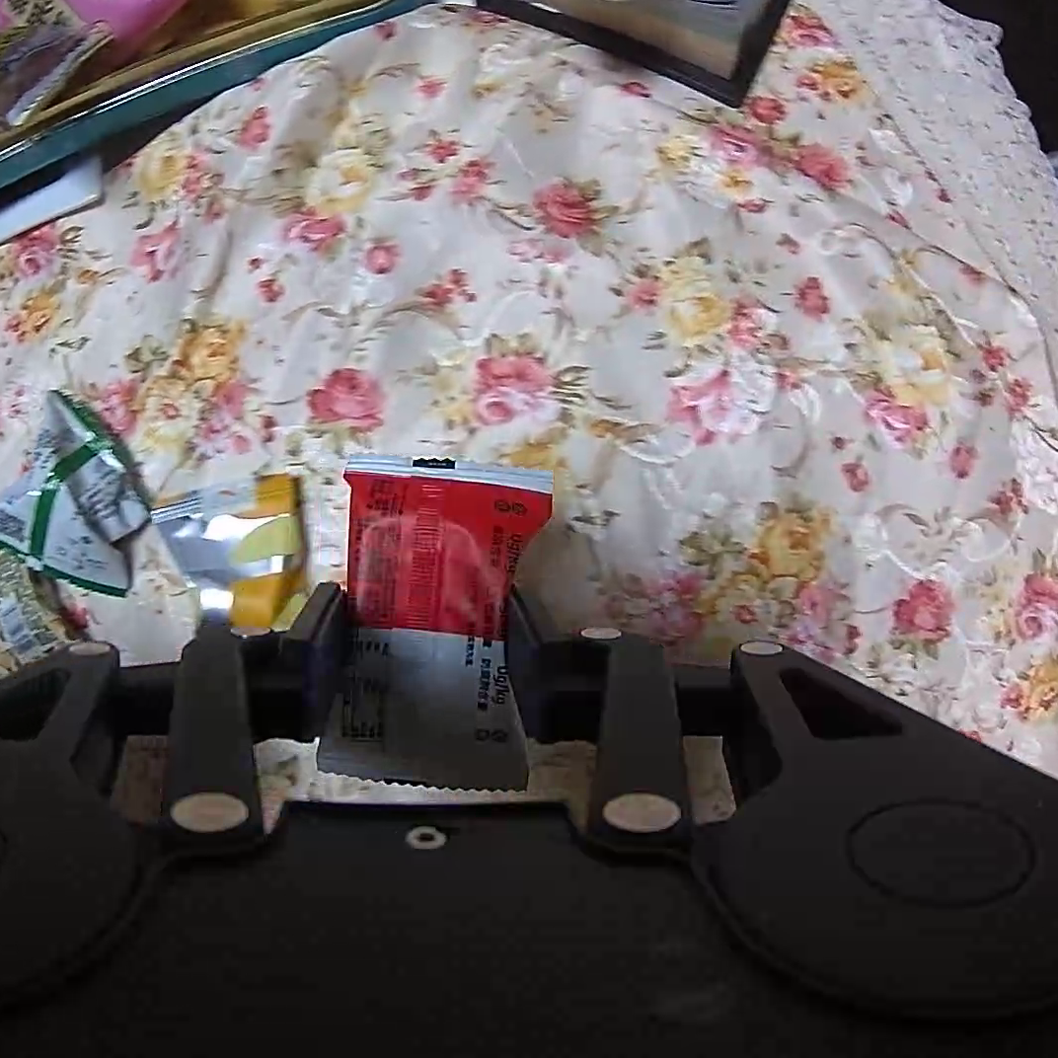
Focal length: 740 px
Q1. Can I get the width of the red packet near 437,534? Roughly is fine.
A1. 3 cm.

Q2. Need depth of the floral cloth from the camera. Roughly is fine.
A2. 23 cm.

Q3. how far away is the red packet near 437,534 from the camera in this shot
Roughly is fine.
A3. 14 cm.

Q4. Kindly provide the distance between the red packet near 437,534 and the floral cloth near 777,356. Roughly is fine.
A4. 15 cm.

